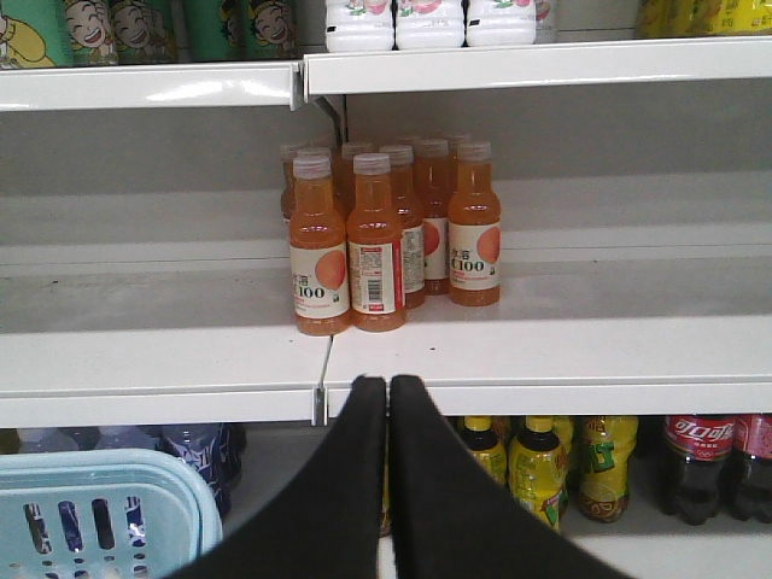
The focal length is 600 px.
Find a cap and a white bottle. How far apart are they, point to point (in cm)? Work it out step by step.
Cap: pixel (368, 163), depth ≈ 63.1 cm
White bottle: pixel (497, 23), depth ≈ 53.1 cm
Gap in the image plane ≈ 15.8 cm
Depth gap = 63.1 - 53.1 = 10.0 cm
Distance = √(gap in the image plane² + depth gap²) = √(15.8² + 10.0²) = 18.7 cm
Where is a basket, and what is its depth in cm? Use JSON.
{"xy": [127, 513], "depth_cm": 32.4}
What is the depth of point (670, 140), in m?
0.821
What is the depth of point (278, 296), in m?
0.794
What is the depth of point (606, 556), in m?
0.739
